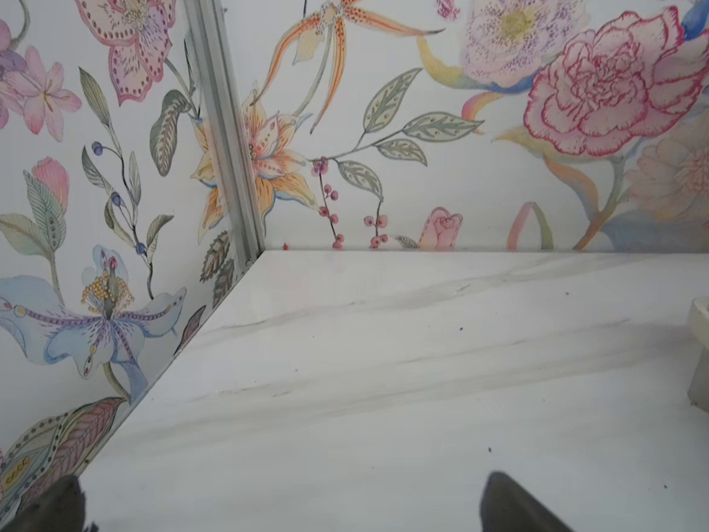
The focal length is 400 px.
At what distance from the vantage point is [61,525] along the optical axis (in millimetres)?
75

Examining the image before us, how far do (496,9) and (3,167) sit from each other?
0.495 m

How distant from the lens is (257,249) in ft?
2.010

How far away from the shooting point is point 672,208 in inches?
20.52

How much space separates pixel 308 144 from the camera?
1.829 feet

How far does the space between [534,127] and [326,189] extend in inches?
10.17

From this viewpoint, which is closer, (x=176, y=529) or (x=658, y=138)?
(x=176, y=529)

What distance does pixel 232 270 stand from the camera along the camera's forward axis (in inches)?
23.34

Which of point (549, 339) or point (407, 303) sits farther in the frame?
point (407, 303)

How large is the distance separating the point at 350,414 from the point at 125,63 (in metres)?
0.382

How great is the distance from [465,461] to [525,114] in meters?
0.381

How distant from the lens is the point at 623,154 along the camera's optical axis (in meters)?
0.508

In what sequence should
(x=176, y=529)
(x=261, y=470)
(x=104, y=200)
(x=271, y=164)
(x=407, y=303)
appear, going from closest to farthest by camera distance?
1. (x=176, y=529)
2. (x=261, y=470)
3. (x=104, y=200)
4. (x=407, y=303)
5. (x=271, y=164)

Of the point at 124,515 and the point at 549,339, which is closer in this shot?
the point at 124,515

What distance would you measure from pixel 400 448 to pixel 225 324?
22.8 cm

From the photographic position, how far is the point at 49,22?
0.297 meters

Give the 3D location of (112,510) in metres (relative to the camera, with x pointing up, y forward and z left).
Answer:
(-0.153, 0.246, 0.162)

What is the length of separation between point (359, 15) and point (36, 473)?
54.4 cm

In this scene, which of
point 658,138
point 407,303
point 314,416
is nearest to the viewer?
point 314,416

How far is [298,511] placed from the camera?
247 mm

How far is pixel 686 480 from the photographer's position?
266mm

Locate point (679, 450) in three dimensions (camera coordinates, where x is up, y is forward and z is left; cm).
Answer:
(-10.4, 28.2, -19.1)

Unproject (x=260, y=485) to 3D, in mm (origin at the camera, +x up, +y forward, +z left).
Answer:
(-136, 261, 64)
